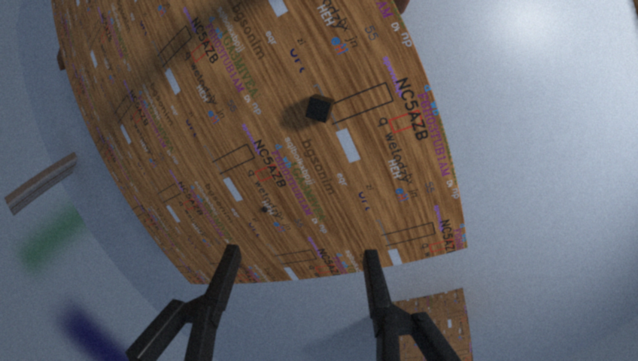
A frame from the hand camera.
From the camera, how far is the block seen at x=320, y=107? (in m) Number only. 0.376
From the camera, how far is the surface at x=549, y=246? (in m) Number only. 1.014
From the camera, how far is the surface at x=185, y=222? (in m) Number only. 0.672
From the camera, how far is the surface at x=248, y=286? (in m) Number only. 1.855
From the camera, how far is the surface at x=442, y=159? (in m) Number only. 0.398
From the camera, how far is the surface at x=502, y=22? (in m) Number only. 0.638
